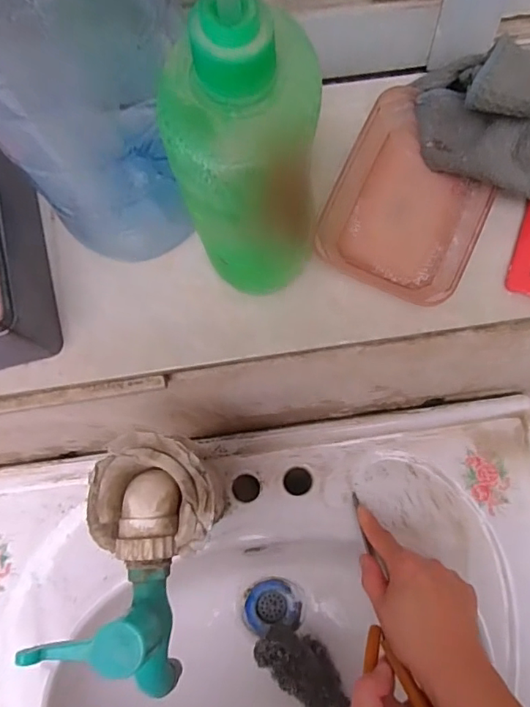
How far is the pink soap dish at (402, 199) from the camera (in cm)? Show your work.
Opposite edges: (415, 87), (331, 265)
Real size ≈ 12.1 cm
Apparent size = sqrt((415 - 331)^2 + (265 - 87)^2) = 197 px
Focal length ≈ 520 px
Depth = focal length * real size / apparent size = 520 * 12.1 / 197 = 31.9 cm
